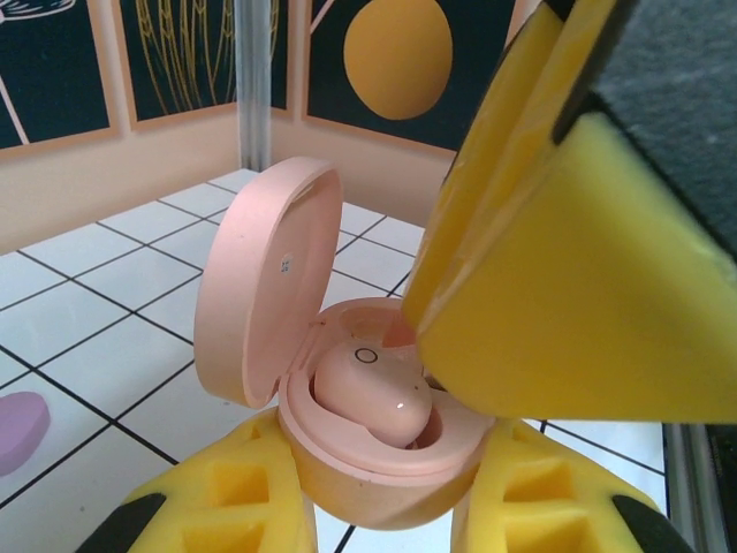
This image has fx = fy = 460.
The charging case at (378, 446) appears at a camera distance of seventy millimetres.
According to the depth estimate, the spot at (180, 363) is four hundred thirteen millimetres from the camera.
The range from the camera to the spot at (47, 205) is five hundred sixty-two millimetres.
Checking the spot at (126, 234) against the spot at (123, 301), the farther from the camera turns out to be the spot at (126, 234).
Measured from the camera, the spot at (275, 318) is ninety-two millimetres away.
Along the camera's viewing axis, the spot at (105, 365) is three hundred ninety-nine millimetres out.
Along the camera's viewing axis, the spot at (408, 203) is seven hundred seventy-three millimetres out.
